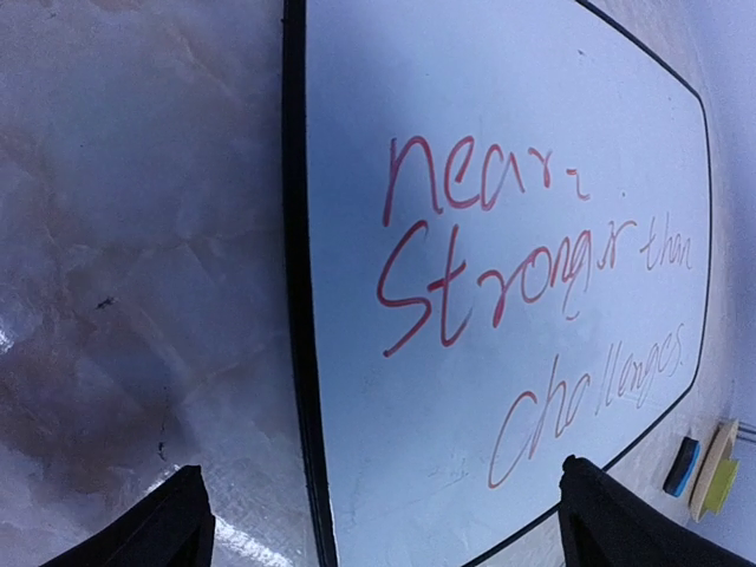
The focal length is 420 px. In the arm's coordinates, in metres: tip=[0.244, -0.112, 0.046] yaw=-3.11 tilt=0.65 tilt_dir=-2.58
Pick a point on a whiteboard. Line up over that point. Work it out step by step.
Whiteboard: pixel (510, 201)
Where the gripper would land: (319, 433)
Gap right in the image ≈ 0.084 m
Gap up in the image ≈ 0.071 m
Image right, in the arm's axes = (cos(yaw), sin(yaw)) = (cos(-3.11), sin(-3.11)) = (-1.000, -0.032)
Image up, in the arm's axes = (-sin(yaw), cos(yaw)) = (0.032, -1.000)
Move = gap right × image right + gap up × image up = 0.084 × (-1.000, -0.032) + 0.071 × (0.032, -1.000) = (-0.082, -0.074) m
Target = tip + move = (0.244, -0.112) + (-0.082, -0.074) = (0.162, -0.186) m
Length of the move = √((-0.082)² + (-0.074)²) = 0.110 m
Lined up already (within 0.02 m)? 0.110 ≥ 0.02, so no
